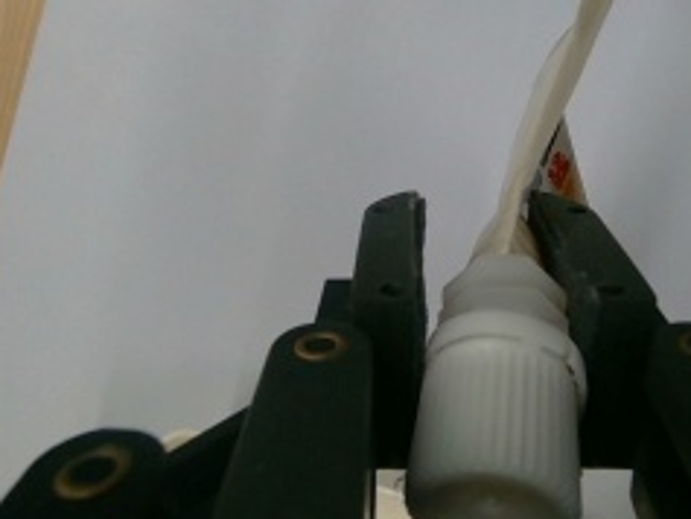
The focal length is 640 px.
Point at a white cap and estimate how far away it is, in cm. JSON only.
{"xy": [491, 494], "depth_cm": 6.9}
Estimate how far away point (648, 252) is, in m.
0.286
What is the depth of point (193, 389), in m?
0.342
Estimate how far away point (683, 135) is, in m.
0.288
